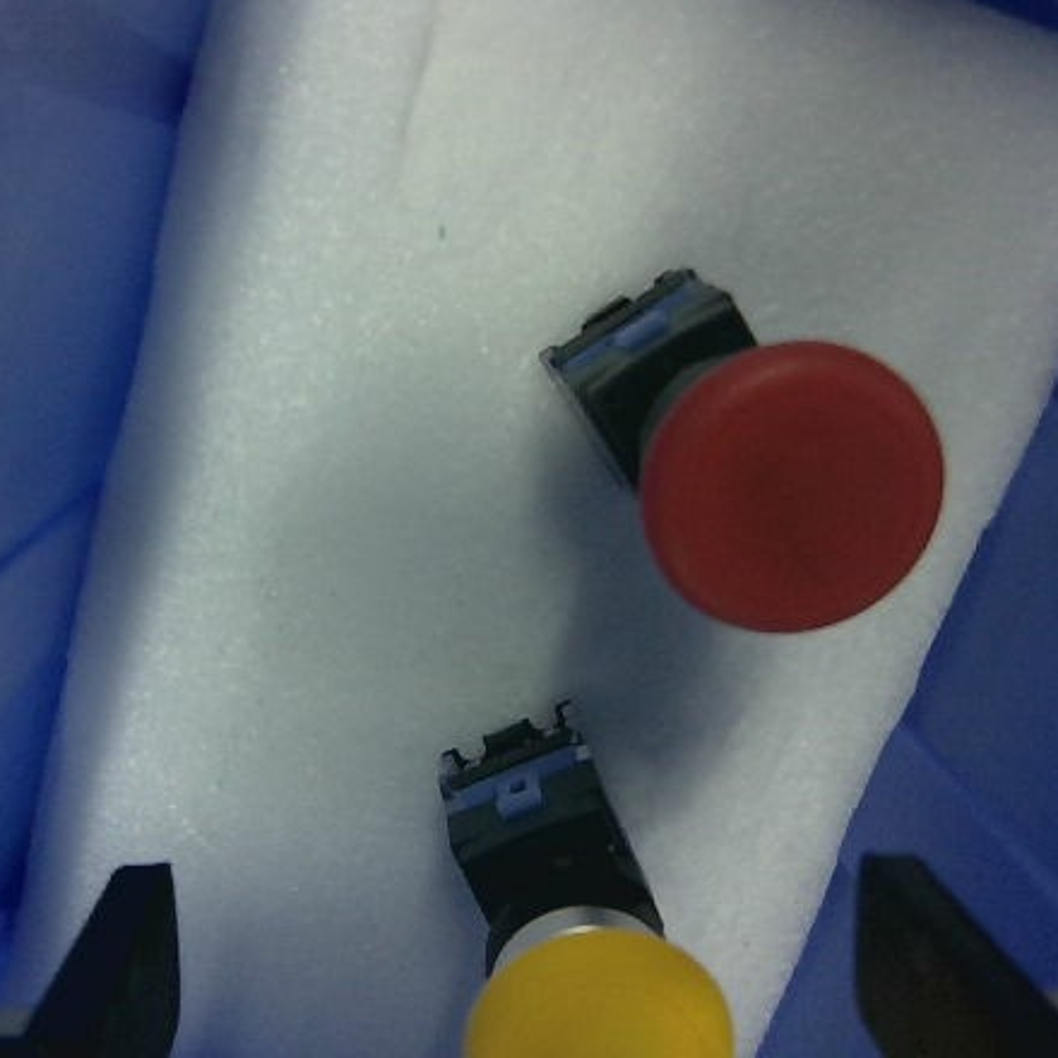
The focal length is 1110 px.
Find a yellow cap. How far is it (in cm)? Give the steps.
Pixel: (597, 991)
Opposite edges: (484, 993), (720, 993)
Size in the image = 720 - 484 = 236 px
Real size ≈ 3.4 cm
Depth = focal length × real size / size in the image = 1110 × 3.4 / 236 = 16.0 cm
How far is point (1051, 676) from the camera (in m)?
0.191
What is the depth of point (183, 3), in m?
0.187
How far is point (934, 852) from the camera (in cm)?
20.6
